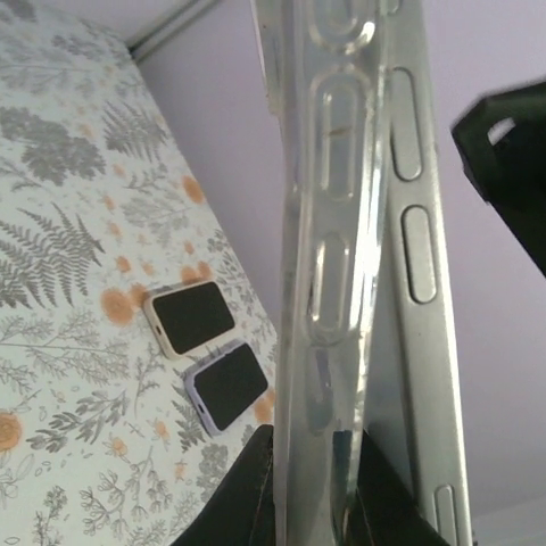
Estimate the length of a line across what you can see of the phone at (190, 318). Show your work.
Physical size: about 7.2 cm
Edges: (176, 289), (202, 344)
Apparent size = sqrt((202 - 176)^2 + (344 - 289)^2) = 61 px
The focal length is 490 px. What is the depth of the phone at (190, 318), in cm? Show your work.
Distance from the camera = focal length * physical size / apparent size = 490 * 7.2 / 61 = 57.8 cm
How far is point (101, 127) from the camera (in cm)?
61.0
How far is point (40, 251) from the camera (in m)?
0.447
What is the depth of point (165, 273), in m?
0.598
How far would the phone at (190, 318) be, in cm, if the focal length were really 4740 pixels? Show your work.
Distance from the camera = focal length * physical size / apparent size = 4740 * 7.2 / 61 = 559.5 cm
